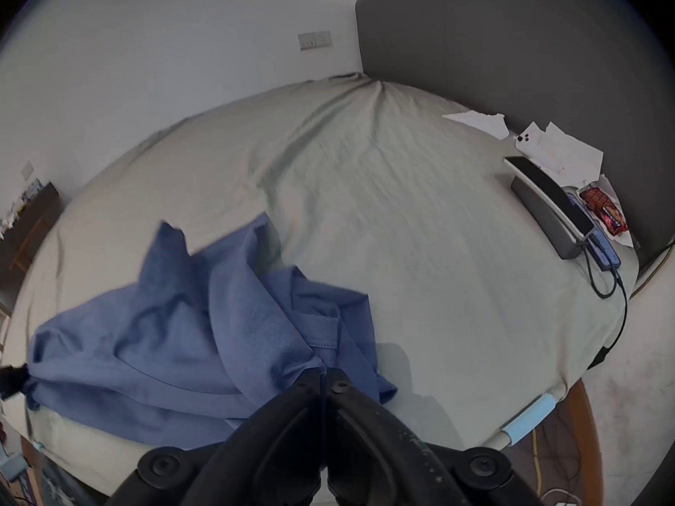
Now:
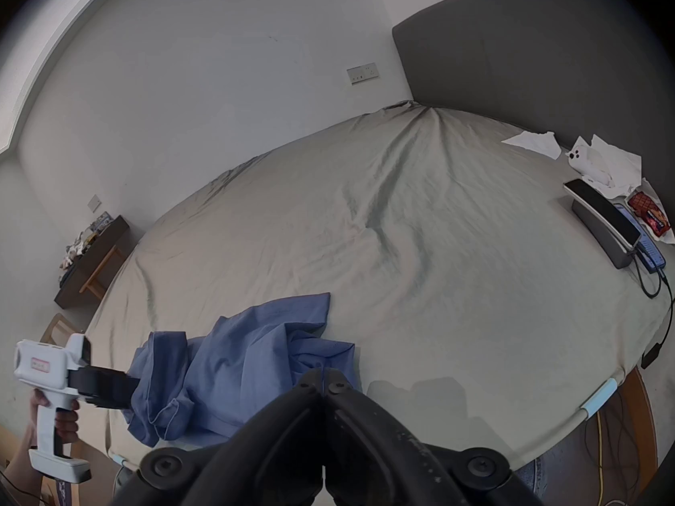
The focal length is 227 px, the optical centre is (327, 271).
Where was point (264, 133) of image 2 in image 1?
[200, 93]
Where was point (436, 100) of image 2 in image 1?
[386, 74]
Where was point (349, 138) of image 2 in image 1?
[282, 101]
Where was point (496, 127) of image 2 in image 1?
[440, 103]
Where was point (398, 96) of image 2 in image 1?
[349, 67]
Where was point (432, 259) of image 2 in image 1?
[321, 223]
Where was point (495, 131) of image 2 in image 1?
[438, 106]
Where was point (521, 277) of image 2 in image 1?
[431, 251]
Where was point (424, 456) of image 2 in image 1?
on the gripper
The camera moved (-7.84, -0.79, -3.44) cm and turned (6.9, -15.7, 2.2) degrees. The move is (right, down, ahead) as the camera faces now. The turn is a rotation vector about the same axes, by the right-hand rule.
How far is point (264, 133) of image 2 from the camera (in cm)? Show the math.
Match in image 1: (200, 93)
Lens distortion: too large to triangulate
Estimated depth ≈ 116.8 cm
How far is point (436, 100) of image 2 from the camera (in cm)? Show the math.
Match in image 1: (386, 74)
Lens distortion: too large to triangulate
Estimated depth ≈ 83.4 cm
